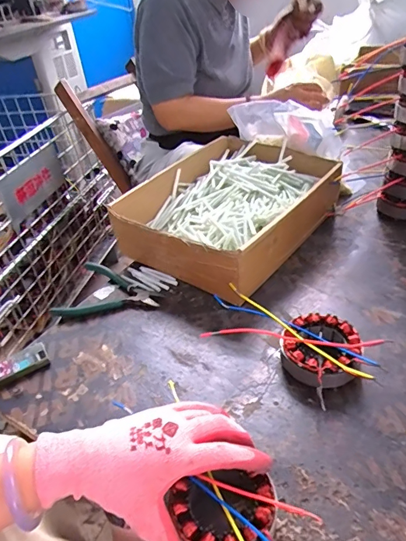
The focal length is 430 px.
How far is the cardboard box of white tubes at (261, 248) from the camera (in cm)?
69.3
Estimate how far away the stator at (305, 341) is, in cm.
49.4
